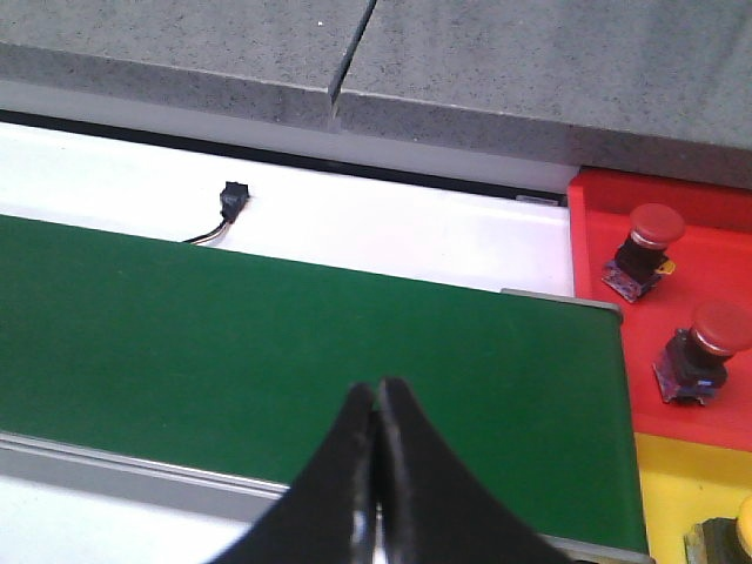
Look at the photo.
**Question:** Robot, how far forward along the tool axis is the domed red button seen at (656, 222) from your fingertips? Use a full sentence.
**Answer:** To be level with the domed red button seen at (656, 222), the gripper must still advance 30.5 centimetres.

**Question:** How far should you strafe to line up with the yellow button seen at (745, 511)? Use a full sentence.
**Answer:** Seen from the wrist camera, the yellow button seen at (745, 511) is offset from the fingertips by 18.1 centimetres to the right.

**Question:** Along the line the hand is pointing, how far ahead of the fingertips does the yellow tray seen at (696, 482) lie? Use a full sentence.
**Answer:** Looking down the gripper's axis, the fingertips are behind the yellow tray seen at (696, 482) by 20.4 centimetres.

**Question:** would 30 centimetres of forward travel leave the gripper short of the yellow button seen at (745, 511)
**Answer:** No

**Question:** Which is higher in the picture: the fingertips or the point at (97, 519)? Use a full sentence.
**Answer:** In the picture, the fingertips appear higher than the point at (97, 519).

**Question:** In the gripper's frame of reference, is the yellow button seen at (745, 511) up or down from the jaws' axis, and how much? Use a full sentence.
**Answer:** The gripper's vertical error to the yellow button seen at (745, 511), expressed in its own frame, is 14.3 centimetres down.

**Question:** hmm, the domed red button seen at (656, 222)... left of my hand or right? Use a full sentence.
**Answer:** For alignment with the domed red button seen at (656, 222), the direction of travel is right.

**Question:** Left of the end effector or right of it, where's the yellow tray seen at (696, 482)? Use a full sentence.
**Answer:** Measured against the claw, the yellow tray seen at (696, 482) lies right.

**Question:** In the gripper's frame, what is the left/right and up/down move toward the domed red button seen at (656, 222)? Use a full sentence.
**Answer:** To center the domed red button seen at (656, 222) on the tool axis, the gripper moves 19.7 centimetres to the right and 4.4 centimetres down.

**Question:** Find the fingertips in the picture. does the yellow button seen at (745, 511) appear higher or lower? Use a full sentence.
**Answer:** In the picture, the yellow button seen at (745, 511) appears lower than the fingertips.

